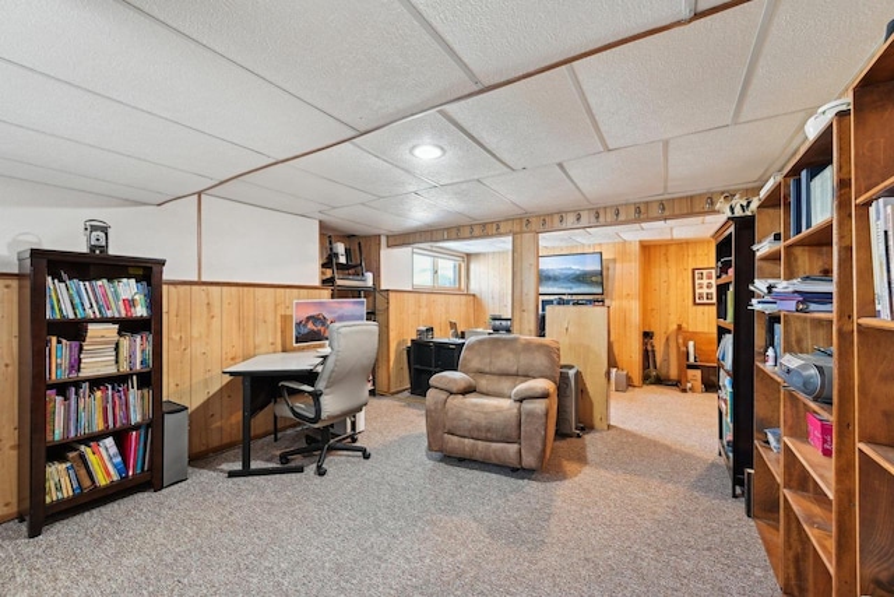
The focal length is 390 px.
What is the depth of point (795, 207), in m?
1.612
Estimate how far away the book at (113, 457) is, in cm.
254.5
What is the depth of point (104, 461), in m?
2.503
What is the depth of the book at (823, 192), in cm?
139.7
